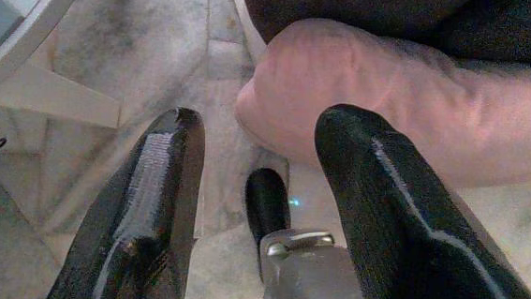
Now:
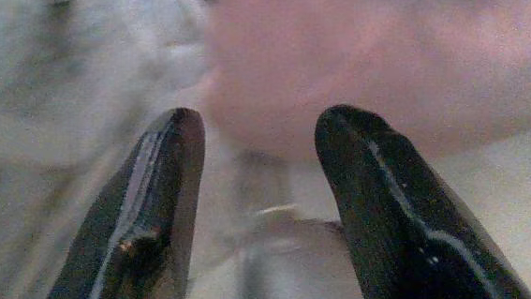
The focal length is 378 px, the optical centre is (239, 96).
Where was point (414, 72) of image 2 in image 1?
[402, 135]
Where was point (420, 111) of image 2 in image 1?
hidden
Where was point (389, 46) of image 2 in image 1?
[387, 112]
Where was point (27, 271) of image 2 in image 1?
[68, 203]
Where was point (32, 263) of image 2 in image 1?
[72, 198]
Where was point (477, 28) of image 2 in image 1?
[458, 113]
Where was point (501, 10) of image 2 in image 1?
[482, 103]
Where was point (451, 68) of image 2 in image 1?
[432, 138]
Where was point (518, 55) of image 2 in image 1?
[486, 140]
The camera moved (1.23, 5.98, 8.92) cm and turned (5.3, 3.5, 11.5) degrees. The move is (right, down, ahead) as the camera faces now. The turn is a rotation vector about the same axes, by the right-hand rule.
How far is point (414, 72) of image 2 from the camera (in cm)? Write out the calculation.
Same point in image 1: (402, 135)
Lens distortion: small
Without the rotation = (402, 135) rotated by (-5.3, -3.5, -11.5) degrees = (385, 138)
Disparity in y = 138 - 72 = 66 px
Pixels from centre = 138 - 96 = 42 px
Depth = (focal length · move down - pixels from centre · move ahead) / disparity = (378 · 5.98 - 42 · 8.92) / 66 = (2260.44 - 374.64) / 66 = 1885.8 / 66 = 28.6 cm
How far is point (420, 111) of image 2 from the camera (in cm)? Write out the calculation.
Same point in image 1: hidden, so can't triangulate
Depth ≈ 31.2 cm
